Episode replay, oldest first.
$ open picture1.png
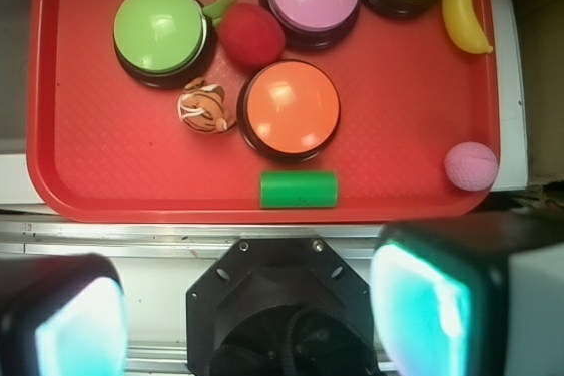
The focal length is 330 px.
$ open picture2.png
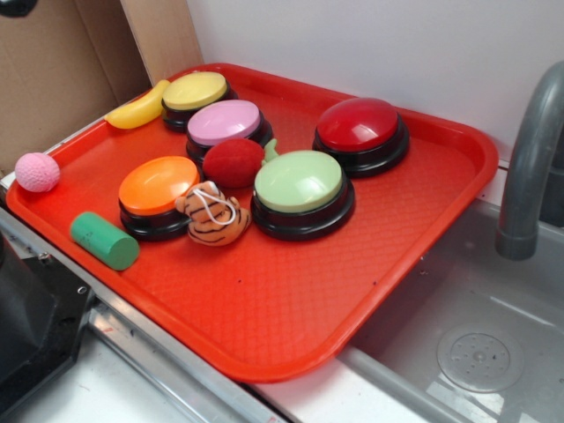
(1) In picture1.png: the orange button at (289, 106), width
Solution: About 7.2 centimetres, judging by the image.
